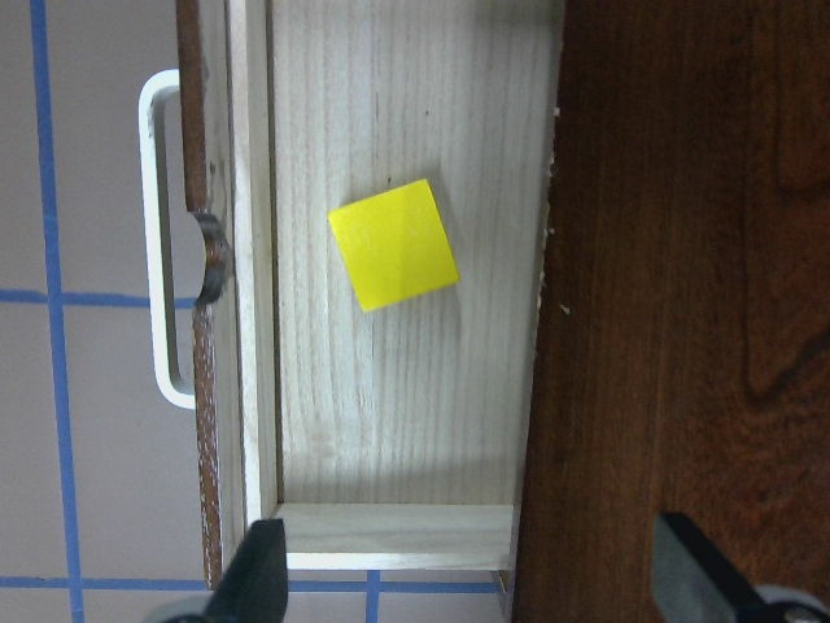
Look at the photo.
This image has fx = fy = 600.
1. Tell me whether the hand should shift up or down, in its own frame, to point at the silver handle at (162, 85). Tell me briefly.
The gripper should go up.
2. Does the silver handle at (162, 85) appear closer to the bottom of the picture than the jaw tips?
No.
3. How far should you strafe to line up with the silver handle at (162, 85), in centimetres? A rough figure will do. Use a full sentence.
The arm's lateral step to align the jaws with the silver handle at (162, 85) is 13 centimetres to the left.
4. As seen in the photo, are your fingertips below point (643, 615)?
No.
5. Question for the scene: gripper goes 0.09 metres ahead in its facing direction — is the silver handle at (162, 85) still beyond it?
yes
